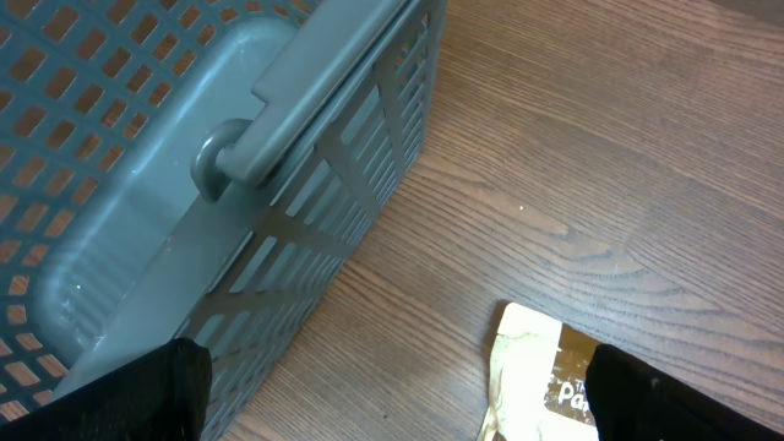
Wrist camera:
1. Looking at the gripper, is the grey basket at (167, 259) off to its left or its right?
Left for the grey basket at (167, 259).
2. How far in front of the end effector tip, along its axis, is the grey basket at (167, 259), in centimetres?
2.8 centimetres from the fingertips.
